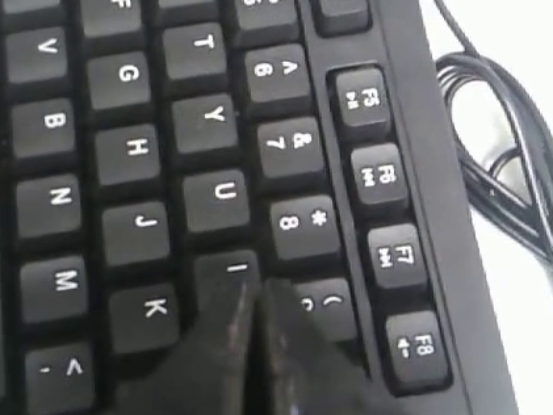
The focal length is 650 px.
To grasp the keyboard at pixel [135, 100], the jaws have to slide left.
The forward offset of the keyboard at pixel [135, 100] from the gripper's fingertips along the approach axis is 4.9cm.
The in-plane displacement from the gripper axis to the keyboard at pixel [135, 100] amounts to 2.7cm to the left and 3.8cm up.
